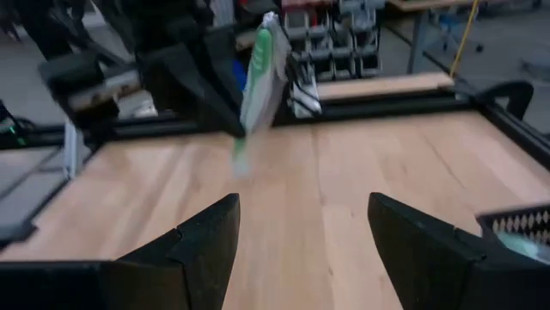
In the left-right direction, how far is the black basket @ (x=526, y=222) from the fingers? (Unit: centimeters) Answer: right by 22.6 centimeters
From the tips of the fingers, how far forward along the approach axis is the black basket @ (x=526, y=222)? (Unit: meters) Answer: 0.127 meters
